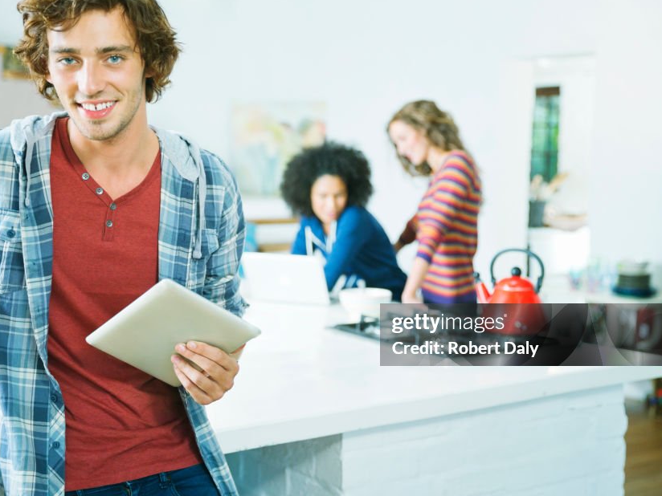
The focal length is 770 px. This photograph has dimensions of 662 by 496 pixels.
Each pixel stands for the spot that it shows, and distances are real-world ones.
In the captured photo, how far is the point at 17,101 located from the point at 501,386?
4.95 m

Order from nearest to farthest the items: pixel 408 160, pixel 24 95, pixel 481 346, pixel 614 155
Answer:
pixel 481 346
pixel 408 160
pixel 614 155
pixel 24 95

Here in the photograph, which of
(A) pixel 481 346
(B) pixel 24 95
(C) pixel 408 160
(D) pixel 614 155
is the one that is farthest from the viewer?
(B) pixel 24 95

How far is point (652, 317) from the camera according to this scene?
168 inches

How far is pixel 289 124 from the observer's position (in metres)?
6.97

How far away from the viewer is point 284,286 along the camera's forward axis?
2.70 meters

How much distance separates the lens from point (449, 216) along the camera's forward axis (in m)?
3.00

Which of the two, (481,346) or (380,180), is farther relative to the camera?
(380,180)

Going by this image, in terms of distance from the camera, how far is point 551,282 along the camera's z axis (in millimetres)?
5152

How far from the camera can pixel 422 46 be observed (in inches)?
231

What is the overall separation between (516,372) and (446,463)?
0.28 meters

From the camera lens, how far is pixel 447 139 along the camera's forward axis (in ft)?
10.2

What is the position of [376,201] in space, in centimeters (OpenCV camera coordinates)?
(38, -39, 641)

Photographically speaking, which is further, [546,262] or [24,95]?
[546,262]

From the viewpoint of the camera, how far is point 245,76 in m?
7.12

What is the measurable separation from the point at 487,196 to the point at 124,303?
464cm

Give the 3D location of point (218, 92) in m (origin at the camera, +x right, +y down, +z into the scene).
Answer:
(-1.04, -1.45, 7.08)

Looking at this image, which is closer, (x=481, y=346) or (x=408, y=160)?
(x=481, y=346)

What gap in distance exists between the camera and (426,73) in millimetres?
5878

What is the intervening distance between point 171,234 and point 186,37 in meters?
6.23

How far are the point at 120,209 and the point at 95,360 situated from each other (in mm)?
228

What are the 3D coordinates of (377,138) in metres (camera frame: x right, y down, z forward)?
(0.38, -0.90, 6.29)

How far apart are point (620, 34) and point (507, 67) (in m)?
0.89
